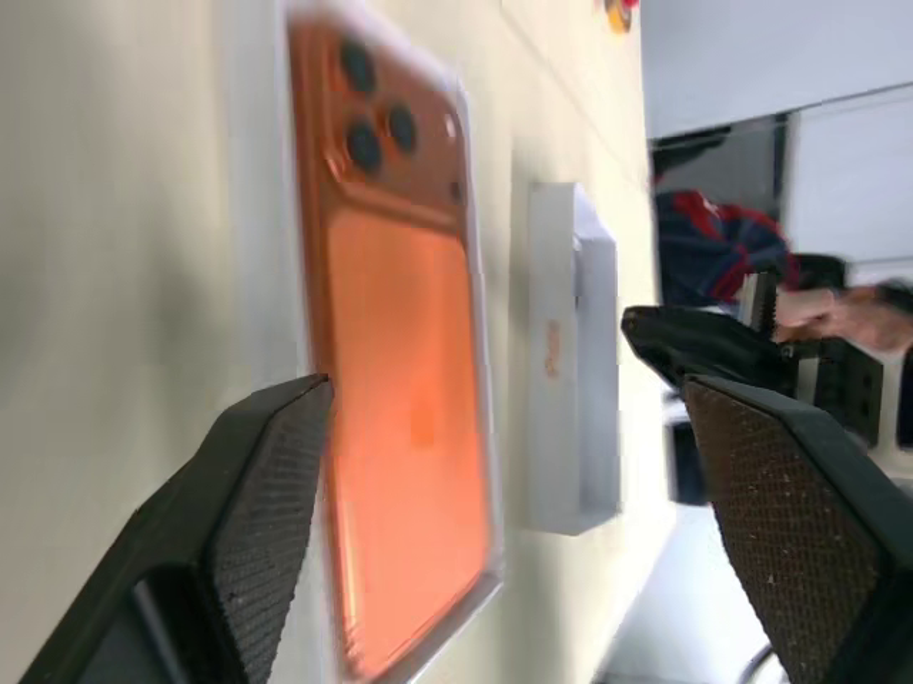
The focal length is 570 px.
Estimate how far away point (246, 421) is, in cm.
7.5
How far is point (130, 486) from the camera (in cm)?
11.3
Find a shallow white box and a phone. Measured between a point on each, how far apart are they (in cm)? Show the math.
Shallow white box: at (575, 466), depth ≈ 28.9 cm
Phone: at (378, 134), depth ≈ 15.6 cm
Difference in the image plane ≈ 14.7 cm
Depth difference = 28.9 - 15.6 = 13.3 cm
Straight-line distance = √(difference in the image plane² + depth difference²) = √(14.7² + 13.3²) = 19.8 cm
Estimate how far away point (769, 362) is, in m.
0.225
